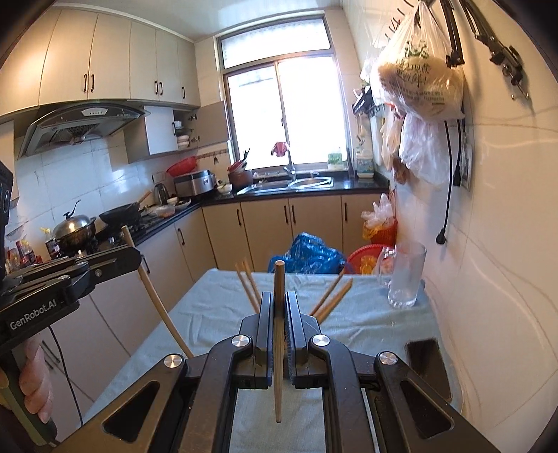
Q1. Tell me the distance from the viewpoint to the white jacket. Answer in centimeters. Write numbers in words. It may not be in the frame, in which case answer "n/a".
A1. n/a

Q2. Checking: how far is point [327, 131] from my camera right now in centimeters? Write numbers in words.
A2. one hundred eighty-four centimetres

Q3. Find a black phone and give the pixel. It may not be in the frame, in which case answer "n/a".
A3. [426, 351]

